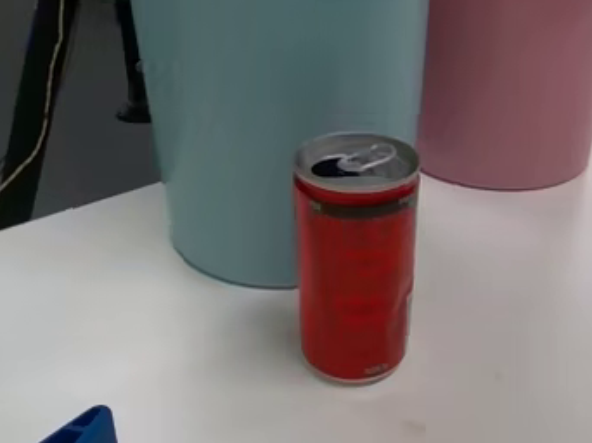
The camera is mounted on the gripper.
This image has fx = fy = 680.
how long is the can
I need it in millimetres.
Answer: 112mm
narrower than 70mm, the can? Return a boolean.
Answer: true
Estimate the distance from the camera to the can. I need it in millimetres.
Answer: 273mm
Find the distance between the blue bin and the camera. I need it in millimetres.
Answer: 295mm
